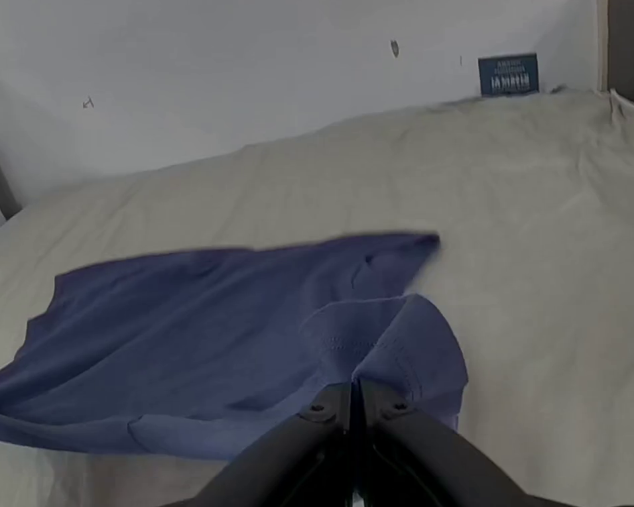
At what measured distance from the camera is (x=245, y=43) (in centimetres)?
92.6

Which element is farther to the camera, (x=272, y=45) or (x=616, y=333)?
(x=272, y=45)

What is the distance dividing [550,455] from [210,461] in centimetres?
28.8

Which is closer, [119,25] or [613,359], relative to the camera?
[613,359]

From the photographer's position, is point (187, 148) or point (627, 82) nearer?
point (627, 82)

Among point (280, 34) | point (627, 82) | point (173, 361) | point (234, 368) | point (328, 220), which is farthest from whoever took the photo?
point (280, 34)

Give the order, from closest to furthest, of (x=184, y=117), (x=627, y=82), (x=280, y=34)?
(x=627, y=82) → (x=280, y=34) → (x=184, y=117)

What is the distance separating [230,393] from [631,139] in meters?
0.76

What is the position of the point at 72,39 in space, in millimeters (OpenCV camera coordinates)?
(-811, -652, 942)

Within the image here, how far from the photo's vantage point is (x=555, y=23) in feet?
2.53

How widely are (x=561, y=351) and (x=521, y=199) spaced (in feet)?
0.86

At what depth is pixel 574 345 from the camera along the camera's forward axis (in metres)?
0.30

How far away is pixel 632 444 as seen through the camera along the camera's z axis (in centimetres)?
20.7

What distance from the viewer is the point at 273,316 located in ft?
1.44

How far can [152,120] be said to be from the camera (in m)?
1.09

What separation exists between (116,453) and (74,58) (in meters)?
1.20

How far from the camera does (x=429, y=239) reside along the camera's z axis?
467 mm

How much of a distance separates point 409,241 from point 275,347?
0.21 meters

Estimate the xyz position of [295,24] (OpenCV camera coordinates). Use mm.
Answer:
(-69, -598, 884)

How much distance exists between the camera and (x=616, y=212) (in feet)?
1.30

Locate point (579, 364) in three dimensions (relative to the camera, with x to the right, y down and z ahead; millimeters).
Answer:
(231, 106, 280)

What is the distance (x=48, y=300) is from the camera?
60.5cm

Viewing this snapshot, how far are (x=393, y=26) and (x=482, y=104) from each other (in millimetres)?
310
